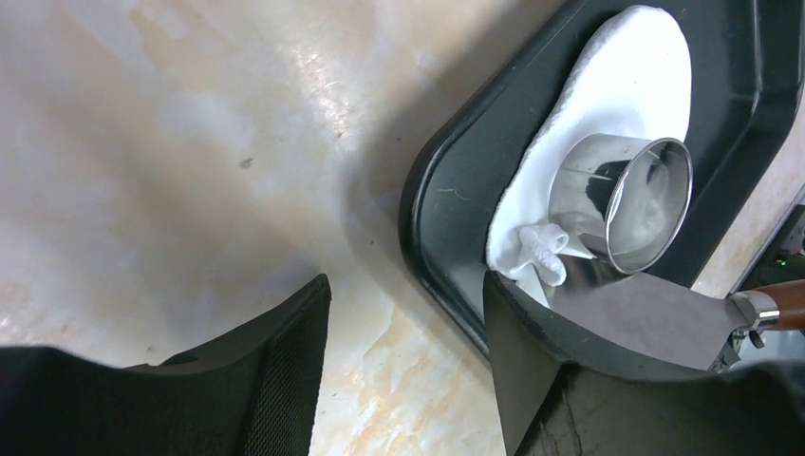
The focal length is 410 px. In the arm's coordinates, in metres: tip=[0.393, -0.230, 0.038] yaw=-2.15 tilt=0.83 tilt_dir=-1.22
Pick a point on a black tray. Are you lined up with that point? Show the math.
Black tray: at (741, 32)
Spot straight below the gripper: (381, 266)
Gap right in the picture ≈ 0.299 m
Gap up in the picture ≈ 0.122 m
Picture right, in the arm's axes = (cos(yaw), sin(yaw)) = (cos(-2.15), sin(-2.15)) = (-0.547, -0.837)
Picture up, in the arm's axes = (-sin(yaw), cos(yaw)) = (0.837, -0.547)
Move = gap right × picture right + gap up × picture up = 0.299 × (-0.547, -0.837) + 0.122 × (0.837, -0.547) = (-0.061, -0.317) m
Goal = tip + move = (0.393, -0.230) + (-0.061, -0.317) = (0.332, -0.547) m
Distance to move = √((-0.061)² + (-0.317)²) = 0.323 m
Lined up (within 0.02 m)? 0.323 ≥ 0.02, so no
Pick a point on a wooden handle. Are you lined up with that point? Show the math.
Wooden handle: at (786, 294)
Spot straight below the gripper: (381, 266)
Gap right in the picture ≈ 0.183 m
Gap up in the picture ≈ -0.025 m
Picture right, in the arm's axes = (cos(yaw), sin(yaw)) = (cos(-2.15), sin(-2.15)) = (-0.547, -0.837)
Picture up, in the arm's axes = (-sin(yaw), cos(yaw)) = (0.837, -0.547)
Move = gap right × picture right + gap up × picture up = 0.183 × (-0.547, -0.837) + (-0.025) × (0.837, -0.547) = (-0.121, -0.139) m
Goal = tip + move = (0.393, -0.230) + (-0.121, -0.139) = (0.272, -0.369) m
Distance to move = √((-0.121)² + (-0.139)²) = 0.184 m
Lined up (within 0.02 m)? 0.184 ≥ 0.02, so no
